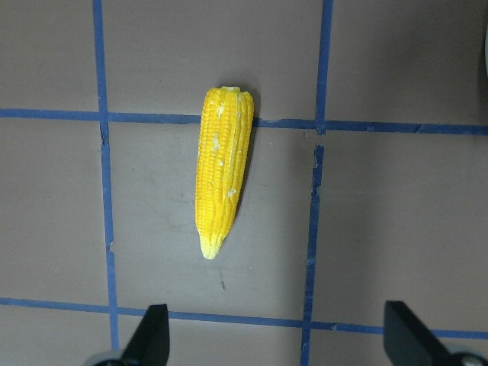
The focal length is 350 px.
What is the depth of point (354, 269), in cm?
40.6
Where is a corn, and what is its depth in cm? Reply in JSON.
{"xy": [227, 110], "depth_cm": 33.3}
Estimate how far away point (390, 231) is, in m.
0.394
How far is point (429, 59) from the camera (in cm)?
35.3
